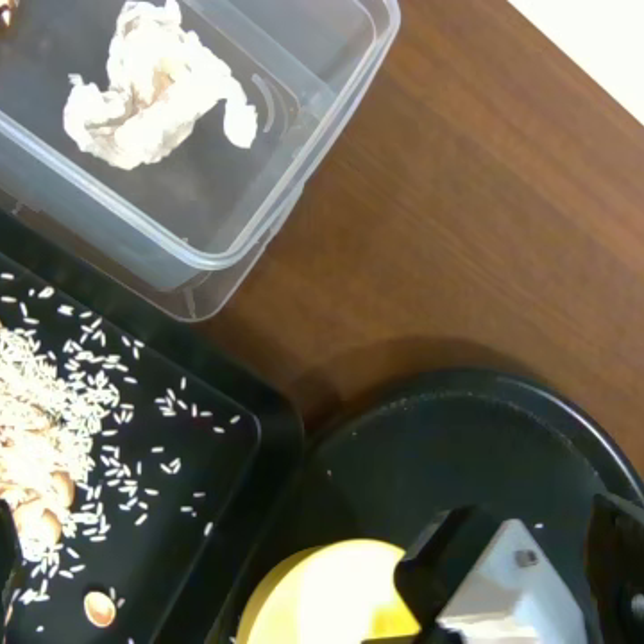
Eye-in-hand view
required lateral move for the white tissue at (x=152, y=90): left
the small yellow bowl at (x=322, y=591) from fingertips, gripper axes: right: 0.9 cm, down: 17.6 cm, forward: 13.1 cm
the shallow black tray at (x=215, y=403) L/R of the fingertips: left
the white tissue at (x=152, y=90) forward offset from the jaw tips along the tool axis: 24.7 cm
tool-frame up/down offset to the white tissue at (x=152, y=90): up: 4.9 cm
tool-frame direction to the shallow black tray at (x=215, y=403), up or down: down
